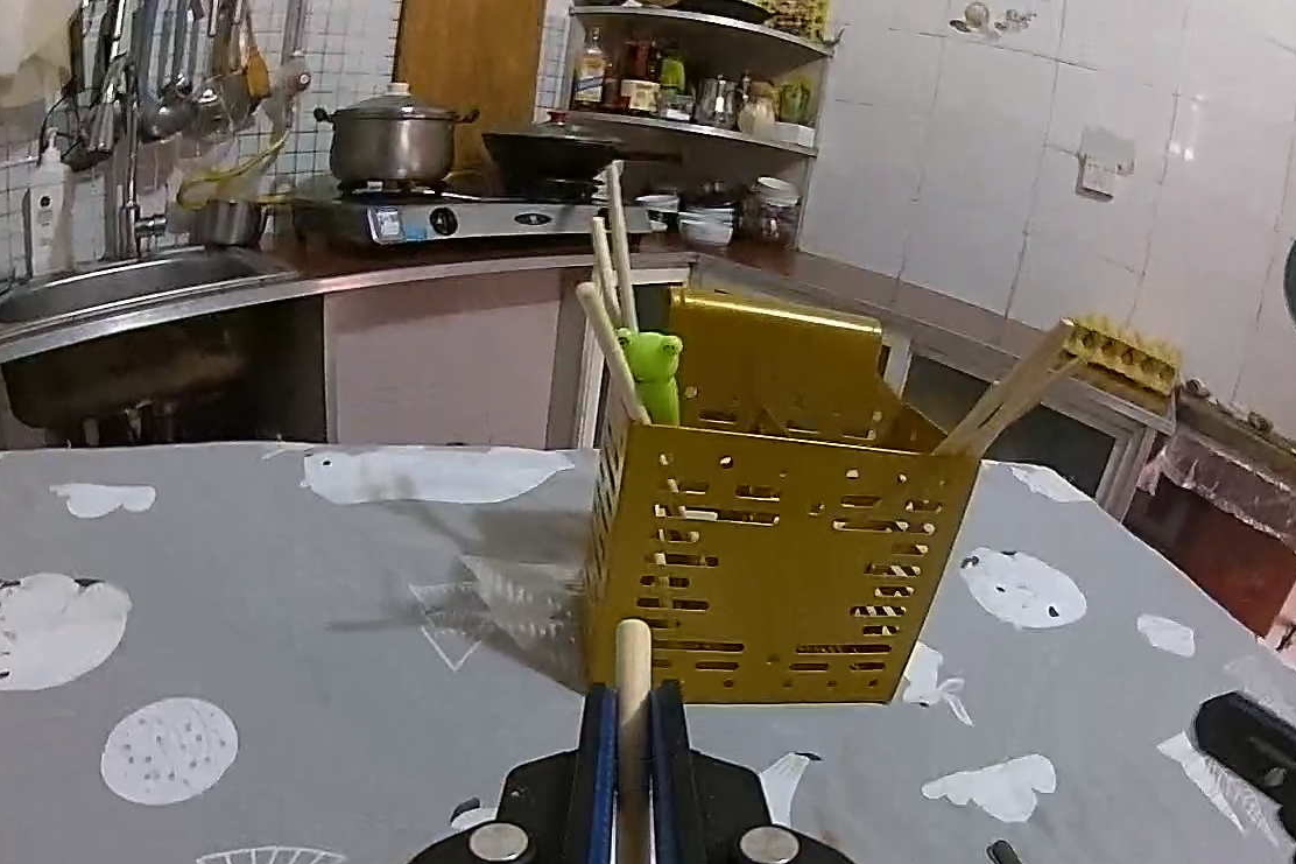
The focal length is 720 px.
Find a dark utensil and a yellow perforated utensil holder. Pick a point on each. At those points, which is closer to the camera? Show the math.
Dark utensil: at (704, 4), depth: about 155.2 cm
Yellow perforated utensil holder: at (776, 535), depth: about 27.9 cm
Depths: 27.9 < 155.2
Closer: yellow perforated utensil holder
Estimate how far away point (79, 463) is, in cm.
39.4
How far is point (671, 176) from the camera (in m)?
2.034
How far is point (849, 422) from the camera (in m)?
0.341
